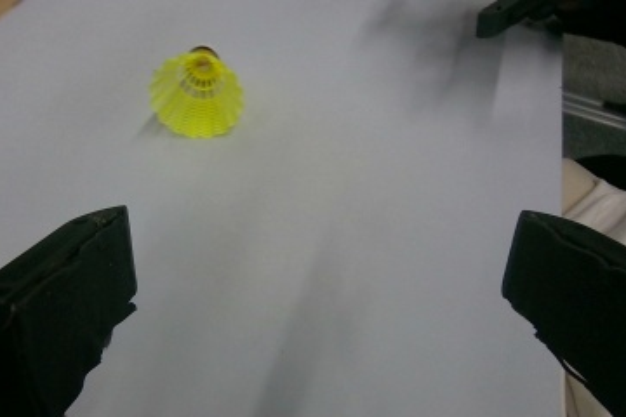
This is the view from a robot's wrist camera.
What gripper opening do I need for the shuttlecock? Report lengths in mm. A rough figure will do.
About 64 millimeters.
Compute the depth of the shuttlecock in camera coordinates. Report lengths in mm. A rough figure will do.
About 270 millimeters.
